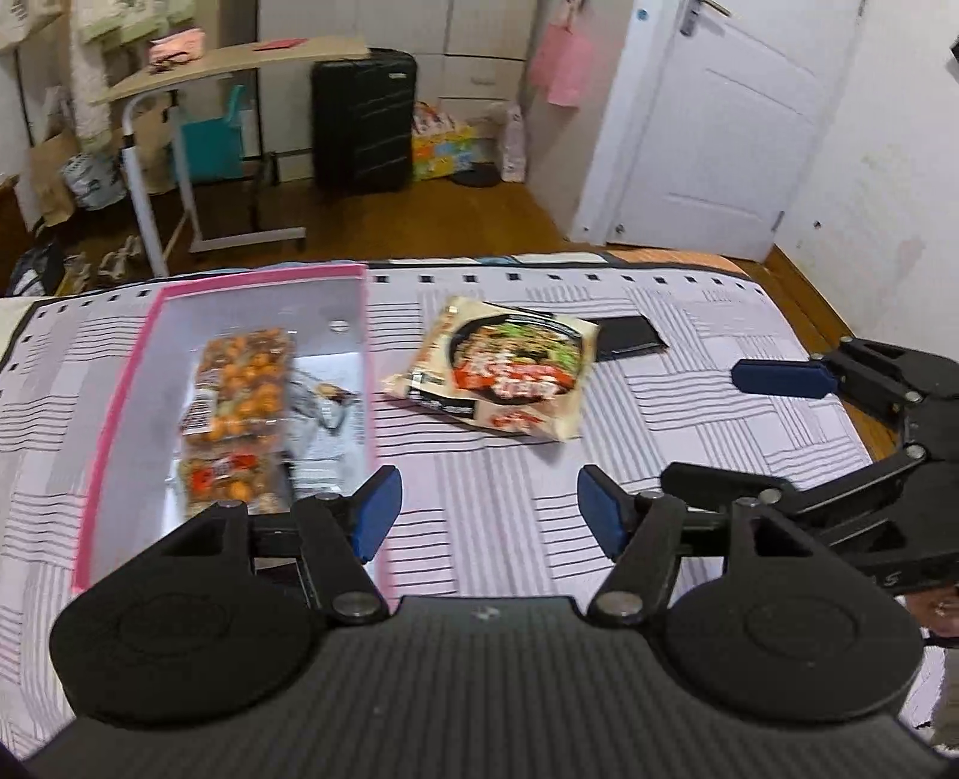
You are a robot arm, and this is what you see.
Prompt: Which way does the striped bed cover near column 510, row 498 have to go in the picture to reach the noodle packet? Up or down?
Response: up

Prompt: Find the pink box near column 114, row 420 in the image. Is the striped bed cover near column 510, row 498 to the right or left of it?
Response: right

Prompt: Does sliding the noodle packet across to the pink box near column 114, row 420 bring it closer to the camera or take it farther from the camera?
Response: closer

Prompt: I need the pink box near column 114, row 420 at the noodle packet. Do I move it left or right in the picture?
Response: right

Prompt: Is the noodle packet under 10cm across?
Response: no

